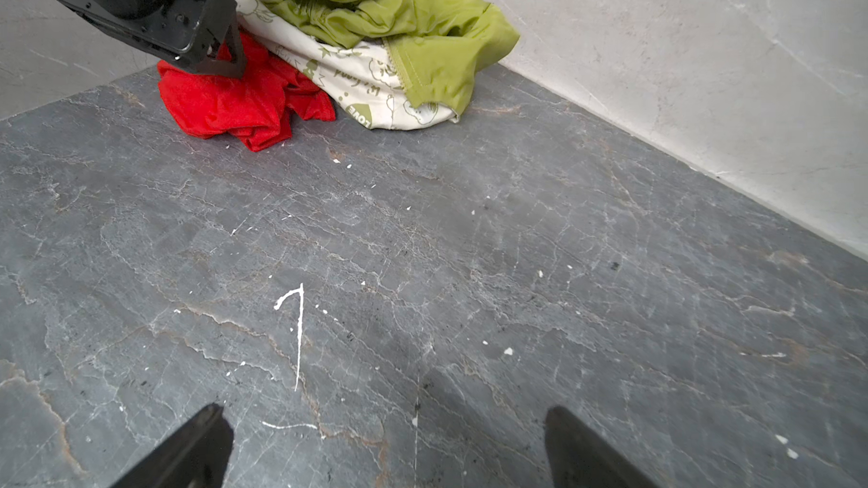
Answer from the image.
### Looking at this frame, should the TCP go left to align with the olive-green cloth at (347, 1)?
yes

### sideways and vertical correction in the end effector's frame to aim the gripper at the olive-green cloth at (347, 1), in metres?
You'd move 0.03 metres left and 0.13 metres up.

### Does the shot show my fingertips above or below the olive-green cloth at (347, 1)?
In the shot, the fingertips are below the olive-green cloth at (347, 1).

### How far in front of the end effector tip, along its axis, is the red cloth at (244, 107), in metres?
Approximately 0.24 metres.

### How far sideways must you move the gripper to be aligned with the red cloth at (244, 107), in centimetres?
It's 12 centimetres left.

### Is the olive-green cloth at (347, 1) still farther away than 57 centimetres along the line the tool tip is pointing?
no

